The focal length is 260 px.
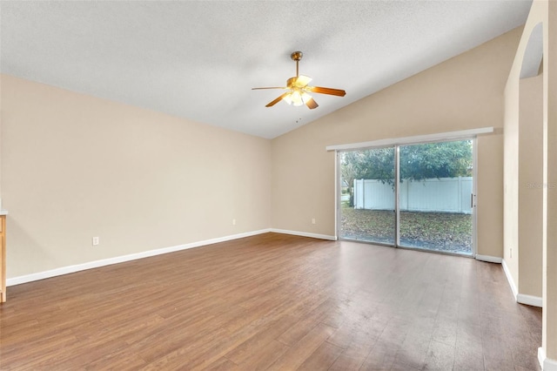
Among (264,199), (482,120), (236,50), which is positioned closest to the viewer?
(236,50)

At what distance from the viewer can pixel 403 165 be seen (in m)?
5.02

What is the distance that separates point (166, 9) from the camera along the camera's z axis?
2484mm

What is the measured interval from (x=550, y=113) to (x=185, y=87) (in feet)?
13.5

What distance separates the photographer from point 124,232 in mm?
4164

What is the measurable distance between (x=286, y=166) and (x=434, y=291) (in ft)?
14.3

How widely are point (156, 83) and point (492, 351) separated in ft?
15.4

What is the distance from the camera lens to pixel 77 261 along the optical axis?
3676mm

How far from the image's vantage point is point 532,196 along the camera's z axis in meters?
2.71

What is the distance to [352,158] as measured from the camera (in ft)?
18.6

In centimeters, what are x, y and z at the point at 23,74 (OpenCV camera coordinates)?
(-315, -137, 317)

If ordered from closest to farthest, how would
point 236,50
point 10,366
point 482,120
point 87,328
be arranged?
point 10,366
point 87,328
point 236,50
point 482,120

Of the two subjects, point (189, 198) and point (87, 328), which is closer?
point (87, 328)

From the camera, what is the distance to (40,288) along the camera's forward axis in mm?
3057

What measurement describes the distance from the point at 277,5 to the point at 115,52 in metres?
1.94

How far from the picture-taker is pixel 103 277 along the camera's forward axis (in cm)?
343

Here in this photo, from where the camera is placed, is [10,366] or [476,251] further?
[476,251]

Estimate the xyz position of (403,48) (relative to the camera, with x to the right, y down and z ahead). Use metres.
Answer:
(1.88, -2.06, 3.86)

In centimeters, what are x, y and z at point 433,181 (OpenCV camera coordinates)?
(286, -7, 471)

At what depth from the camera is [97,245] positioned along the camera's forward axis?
152 inches

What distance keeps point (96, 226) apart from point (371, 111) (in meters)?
5.32

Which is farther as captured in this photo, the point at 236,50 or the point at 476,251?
the point at 476,251

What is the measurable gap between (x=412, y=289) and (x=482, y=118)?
3.15 metres
